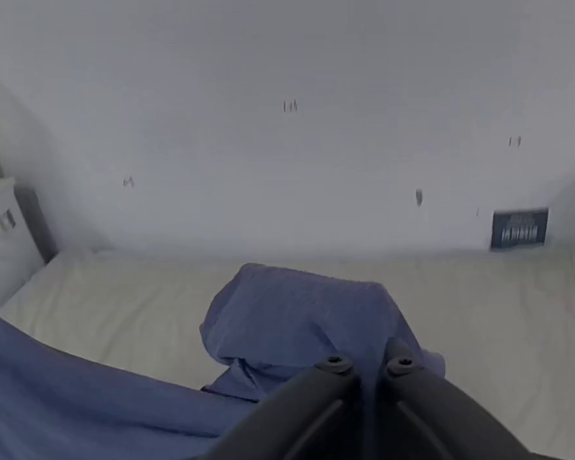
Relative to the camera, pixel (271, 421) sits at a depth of 7.5cm.
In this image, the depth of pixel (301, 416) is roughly 7.7cm.
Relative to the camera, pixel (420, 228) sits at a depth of 103.9cm.
